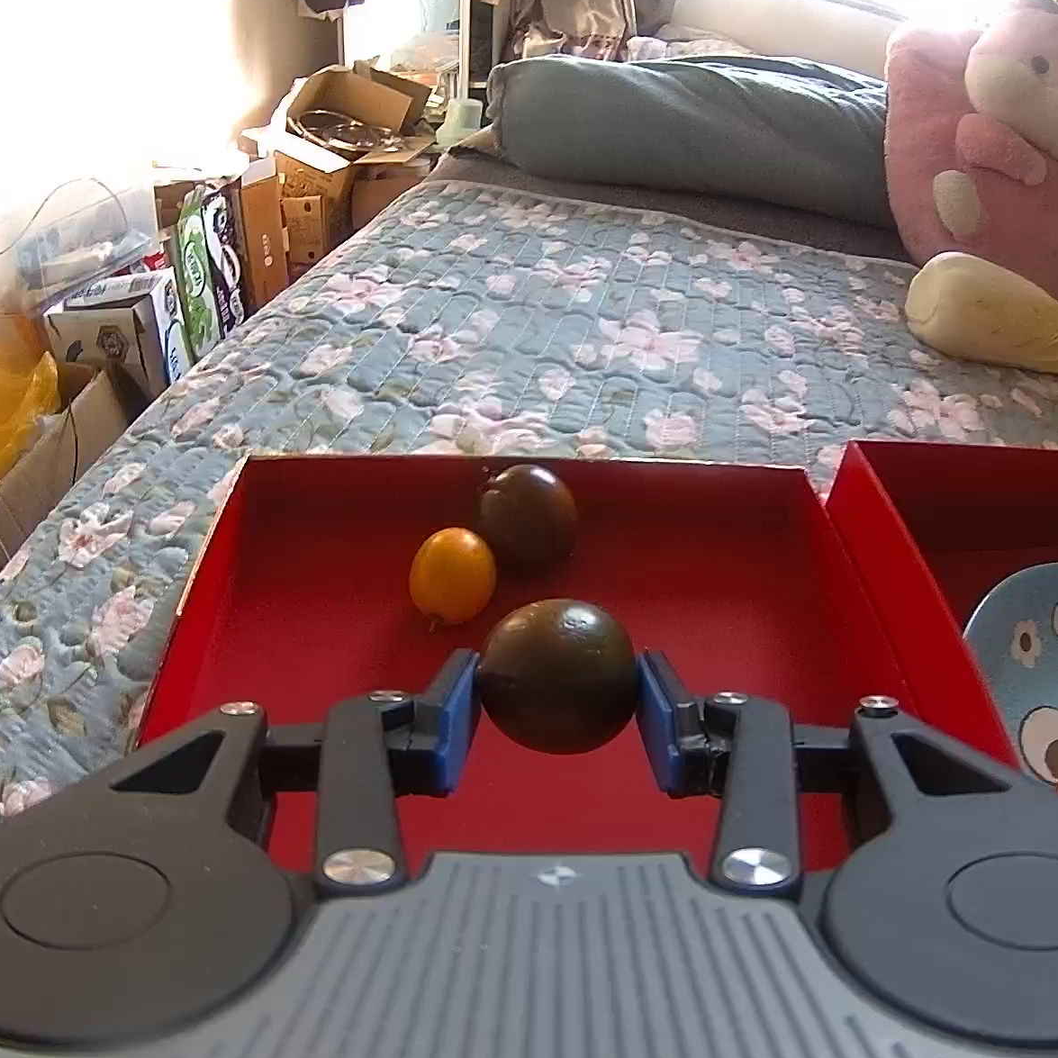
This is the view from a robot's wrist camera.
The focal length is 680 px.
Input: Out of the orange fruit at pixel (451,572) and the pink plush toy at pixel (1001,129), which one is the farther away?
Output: The pink plush toy.
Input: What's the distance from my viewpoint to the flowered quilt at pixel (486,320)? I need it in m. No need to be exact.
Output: 0.42 metres.
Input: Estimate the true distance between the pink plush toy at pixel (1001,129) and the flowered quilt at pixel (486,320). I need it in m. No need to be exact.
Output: 0.53 metres.
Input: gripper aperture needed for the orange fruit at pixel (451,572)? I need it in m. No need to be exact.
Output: 0.03 metres.
